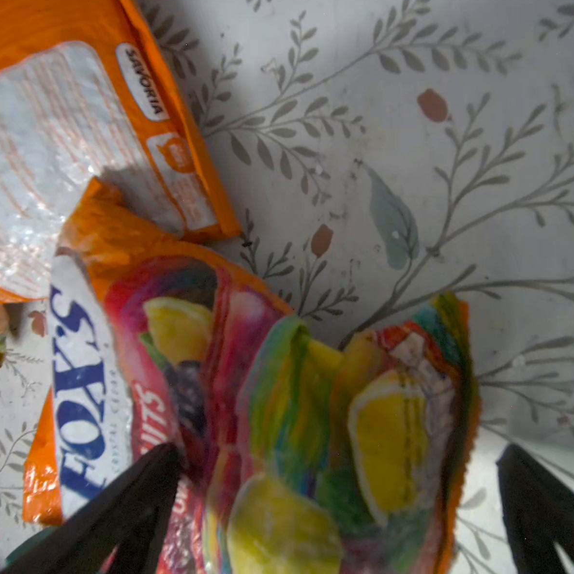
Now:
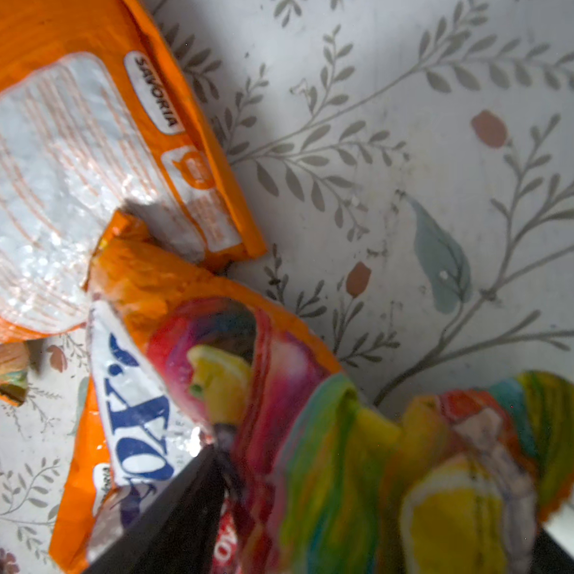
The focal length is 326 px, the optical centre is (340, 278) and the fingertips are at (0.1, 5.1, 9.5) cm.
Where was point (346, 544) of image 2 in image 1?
[304, 444]
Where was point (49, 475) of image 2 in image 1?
[28, 438]
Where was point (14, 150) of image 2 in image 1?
[9, 125]
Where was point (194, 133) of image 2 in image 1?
[177, 120]
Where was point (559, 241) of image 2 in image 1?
[491, 203]
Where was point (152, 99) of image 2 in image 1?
[140, 88]
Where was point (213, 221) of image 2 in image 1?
[192, 202]
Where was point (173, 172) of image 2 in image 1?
[157, 155]
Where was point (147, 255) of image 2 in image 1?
[117, 215]
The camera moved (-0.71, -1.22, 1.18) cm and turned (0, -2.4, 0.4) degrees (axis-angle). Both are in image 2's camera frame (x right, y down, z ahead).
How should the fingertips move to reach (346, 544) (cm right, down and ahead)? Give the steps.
Match in image 1: (304, 444)
Lens distortion: small
With the camera's turn undone = (304, 444) rotated by (0, 2.4, -0.4) degrees = (319, 444)
Disparity in y = 444 − 544 = -100 px
Pixels from centre = 444 − 278 = 166 px
Depth = (focal length × move down − pixels from centre × move ahead) ÷ disparity = (326 × (-1.22) − 166 × 1.18) ÷ (-100) = (-397.72 − 195.88) ÷ (-100) = -593.6 ÷ (-100) = 5.9 cm
Right of the camera ≈ 0.1 cm
Down from the camera ≈ 4.5 cm
From the fingertips = (right, down, depth) − fingertips = (0.1, 4.5, 5.9) − (0.1, 5.1, 9.5) = (0.0, -0.6, -3.6) cm
Between the fingers? no
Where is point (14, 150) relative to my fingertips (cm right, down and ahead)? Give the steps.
Match in image 1: (9, 125)
Lens distortion: small, but non-square pixels can throw off triangulation
Depth by eye ≈ 8.6 cm
Right of the camera ≈ -8.6 cm
Down from the camera ≈ -3.1 cm
From the fingertips = (right, down, depth) − fingertips = (-8.6, -3.1, 8.6) − (0.1, 5.1, 9.5) = (-8.7, -8.2, -0.9) cm
Between the fingers? no
